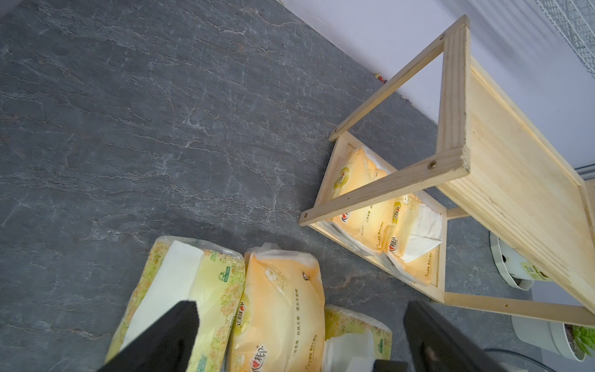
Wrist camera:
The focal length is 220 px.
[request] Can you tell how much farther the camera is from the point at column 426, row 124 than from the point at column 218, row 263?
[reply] 32.9 cm.
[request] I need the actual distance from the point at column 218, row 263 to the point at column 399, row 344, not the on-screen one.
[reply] 31.9 cm.
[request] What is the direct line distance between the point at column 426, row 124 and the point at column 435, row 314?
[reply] 59.1 cm.
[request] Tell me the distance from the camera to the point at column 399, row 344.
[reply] 35.5 cm.
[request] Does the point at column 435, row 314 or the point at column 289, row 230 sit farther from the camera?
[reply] The point at column 289, row 230.
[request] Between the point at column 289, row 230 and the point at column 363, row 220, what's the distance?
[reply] 10.6 cm.
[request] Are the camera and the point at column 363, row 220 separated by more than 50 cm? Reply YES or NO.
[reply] NO.
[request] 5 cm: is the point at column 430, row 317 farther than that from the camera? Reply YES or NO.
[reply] YES.
